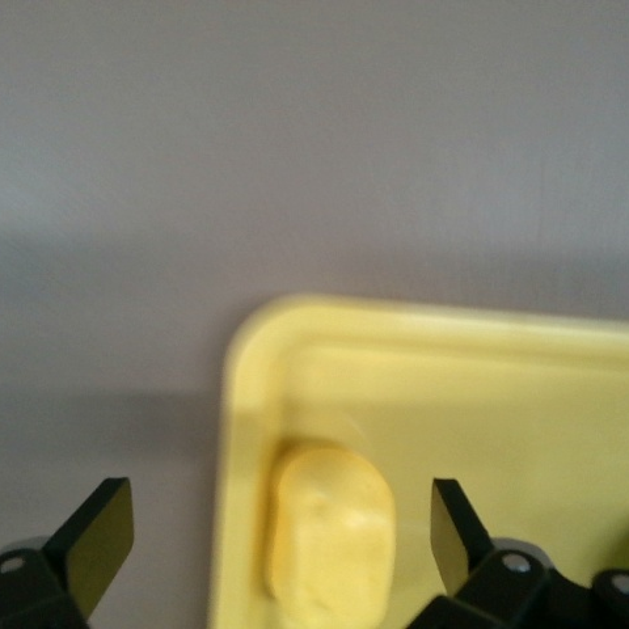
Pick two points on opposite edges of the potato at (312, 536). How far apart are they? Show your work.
Actual size: about 6.5 cm
Opposite edges: (267, 533), (396, 542)
Size in pixels = sqrt((396 - 267)^2 + (542 - 533)^2) = 129 px
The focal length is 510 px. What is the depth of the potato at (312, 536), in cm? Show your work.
Depth = focal length * actual size / size in pixels = 510 * 6.5 / 129 = 25.7 cm
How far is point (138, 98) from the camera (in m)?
0.237
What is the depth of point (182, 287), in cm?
25.2
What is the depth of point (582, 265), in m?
0.260
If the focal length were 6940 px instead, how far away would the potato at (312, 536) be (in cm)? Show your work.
Depth = focal length * actual size / size in pixels = 6940 * 6.5 / 129 = 349.7 cm
